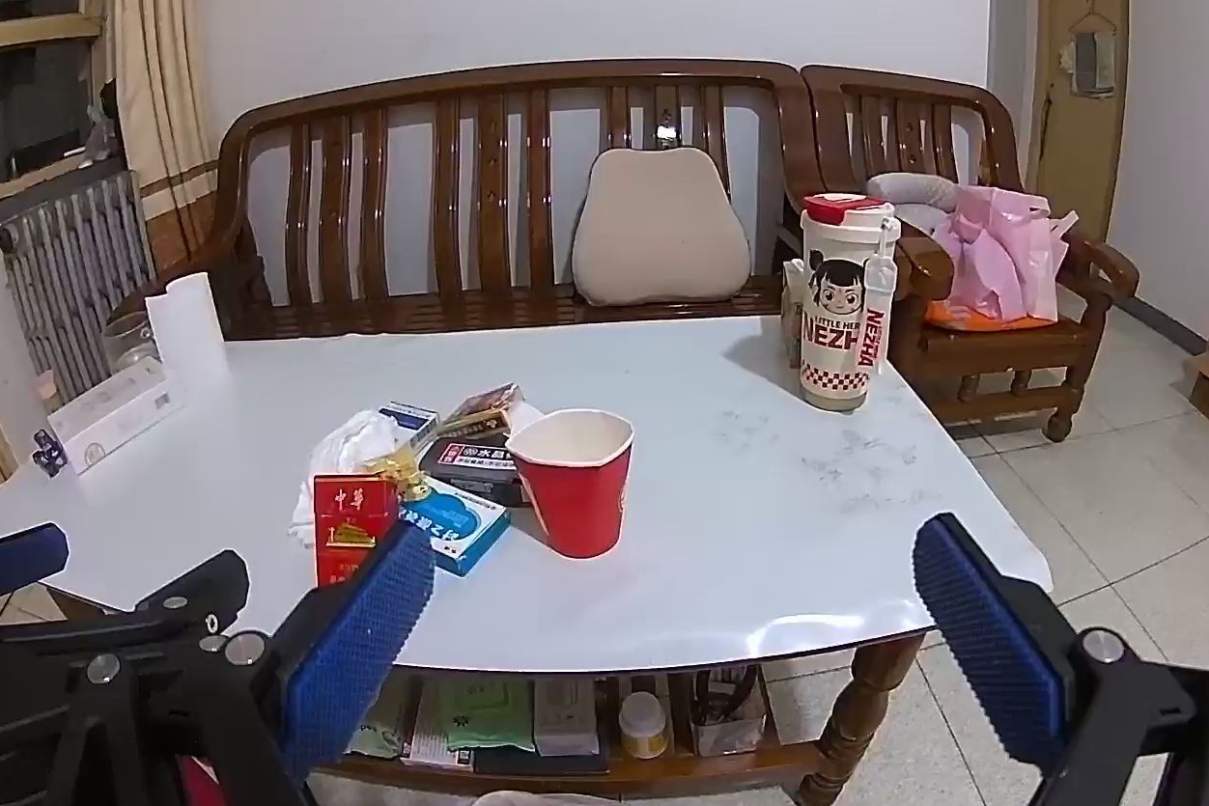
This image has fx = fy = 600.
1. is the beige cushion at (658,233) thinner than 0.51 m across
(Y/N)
Y
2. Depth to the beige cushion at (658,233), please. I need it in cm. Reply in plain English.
The beige cushion at (658,233) sits 136.9 cm from the camera.
